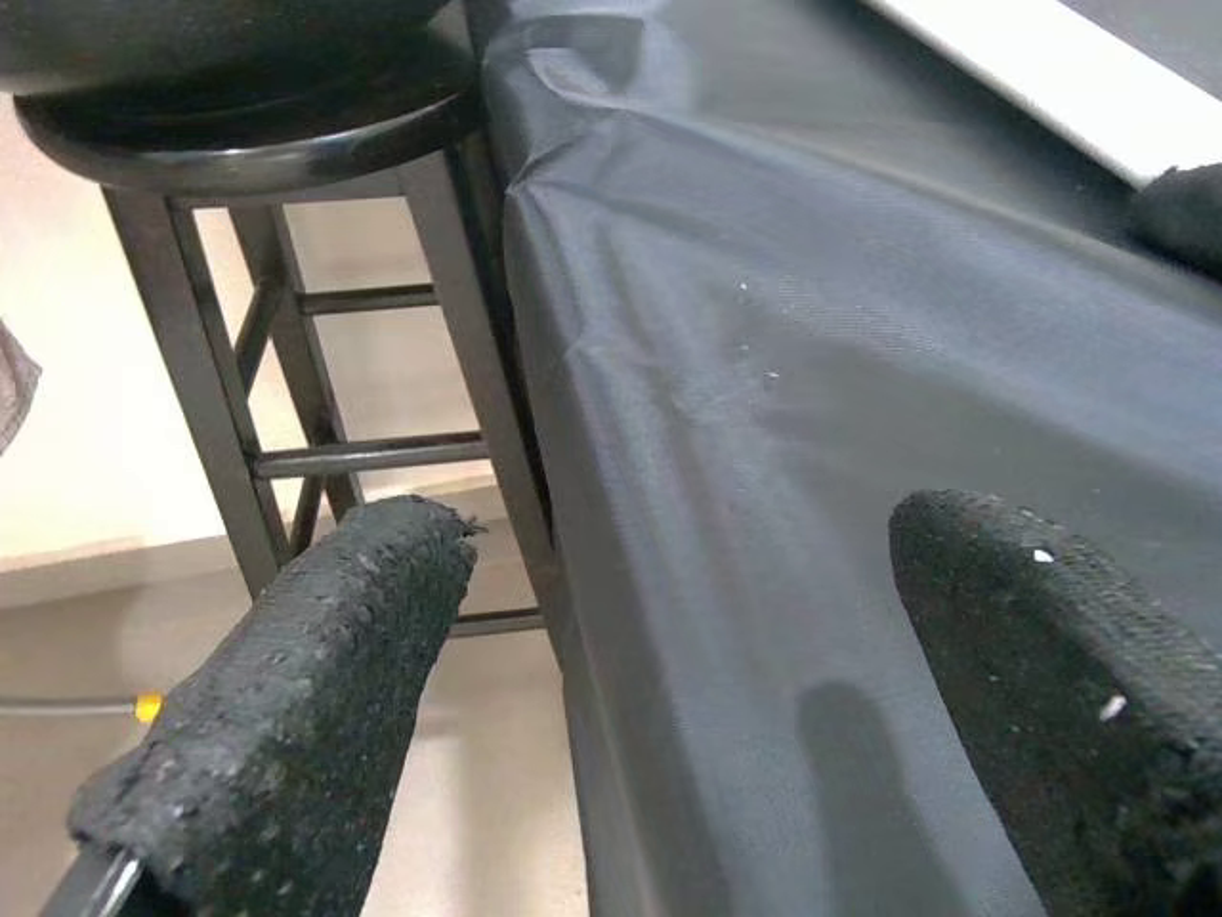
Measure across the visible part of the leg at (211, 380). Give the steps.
Actual size ≈ 4.1 cm
Edges: (177, 393), (236, 372)
Size in pixels = √((236 − 177)² + (393 − 372)²) = 63 px
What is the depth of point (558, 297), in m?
0.21
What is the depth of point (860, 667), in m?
0.13
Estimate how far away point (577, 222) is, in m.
0.23
